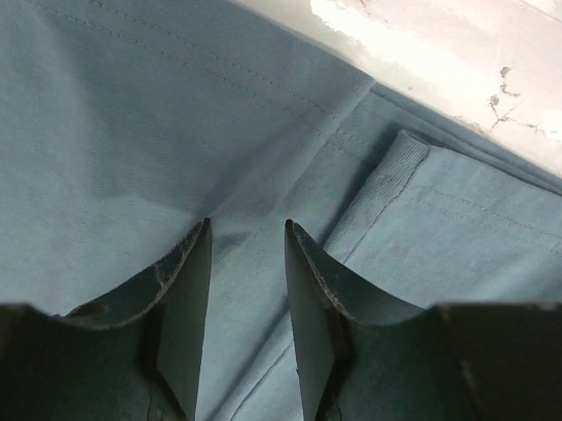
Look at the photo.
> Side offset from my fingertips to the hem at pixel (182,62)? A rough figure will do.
Taken left-right from the claw, the hem at pixel (182,62) is located 2 centimeters left.
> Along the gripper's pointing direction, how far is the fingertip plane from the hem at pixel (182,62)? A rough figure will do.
Along where the gripper points, the separation between its tips and the hem at pixel (182,62) is 3 centimeters.
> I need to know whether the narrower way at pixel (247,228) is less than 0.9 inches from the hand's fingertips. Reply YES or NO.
YES
